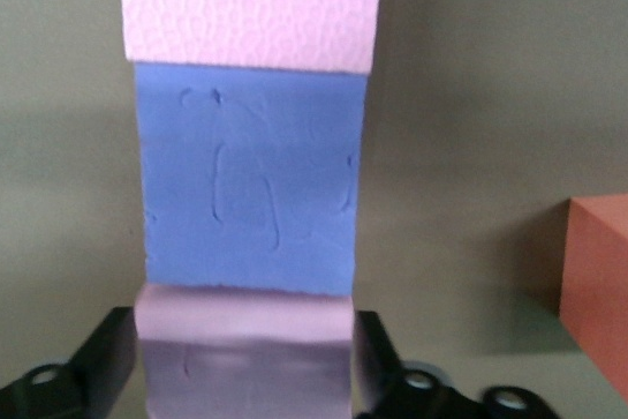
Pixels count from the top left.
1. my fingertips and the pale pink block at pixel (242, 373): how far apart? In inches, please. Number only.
1.3
